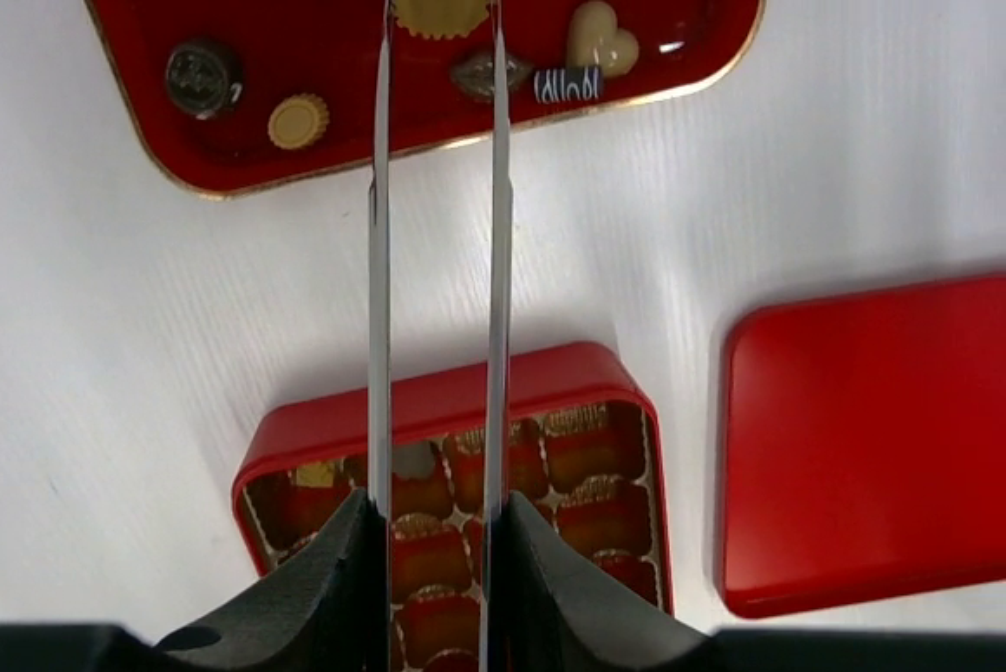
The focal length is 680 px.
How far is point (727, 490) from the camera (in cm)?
35.7
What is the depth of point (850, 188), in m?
0.297
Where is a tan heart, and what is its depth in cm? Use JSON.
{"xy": [595, 42], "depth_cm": 25.5}
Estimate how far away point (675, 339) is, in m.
0.324
